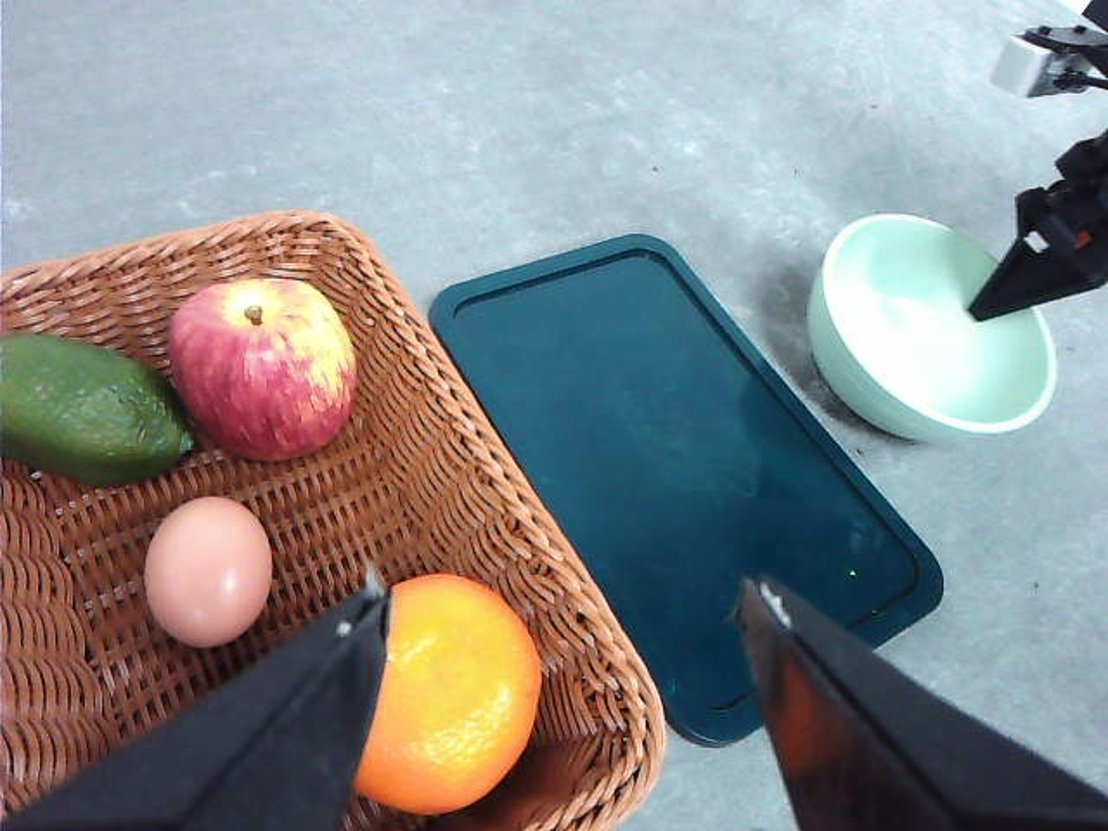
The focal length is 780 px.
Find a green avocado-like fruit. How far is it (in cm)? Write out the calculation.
Position in the image: (83, 407)
Endpoints: (74, 478), (109, 348)
Apparent span = √((109 - 74)² + (478 - 348)²) = 135 px
Real span ≈ 5.3 cm
Distance from the camera = focal length × real span / apparent span = 780 × 5.3 / 135 = 30.6 cm
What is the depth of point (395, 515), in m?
0.354
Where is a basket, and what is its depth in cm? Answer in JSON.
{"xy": [521, 572], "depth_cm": 30.6}
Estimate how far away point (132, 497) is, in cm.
33.8
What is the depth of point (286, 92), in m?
0.523
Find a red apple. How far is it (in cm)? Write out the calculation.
Position in the image: (265, 369)
Endpoints: (263, 279), (263, 459)
Apparent span = 459 - 279 = 180 px
Real span ≈ 7.6 cm
Distance from the camera = focal length × real span / apparent span = 780 × 7.6 / 180 = 32.9 cm
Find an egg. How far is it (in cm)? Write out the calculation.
Position in the image: (208, 568)
Endpoints: (208, 497), (208, 648)
Apparent span = 648 - 497 = 151 px
Real span ≈ 5.6 cm
Distance from the camera = focal length × real span / apparent span = 780 × 5.6 / 151 = 28.9 cm
